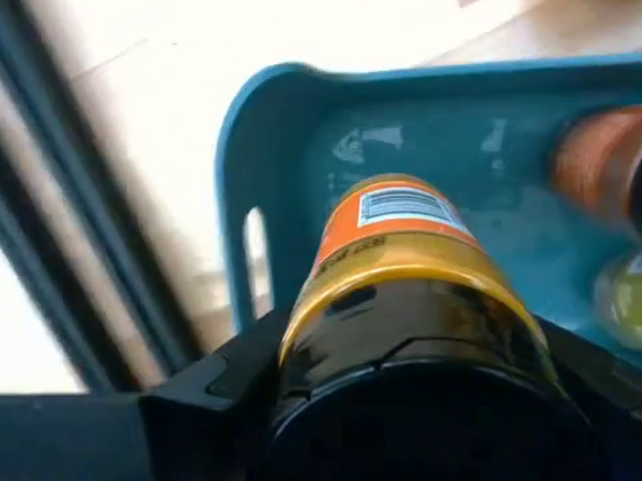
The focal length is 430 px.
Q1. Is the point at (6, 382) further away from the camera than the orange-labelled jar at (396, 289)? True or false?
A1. True

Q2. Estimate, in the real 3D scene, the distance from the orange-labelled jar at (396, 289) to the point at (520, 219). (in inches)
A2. 6.0

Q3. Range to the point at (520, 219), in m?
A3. 0.197

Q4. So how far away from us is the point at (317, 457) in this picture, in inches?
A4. 2.2

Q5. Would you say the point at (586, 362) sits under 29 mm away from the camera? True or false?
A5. False

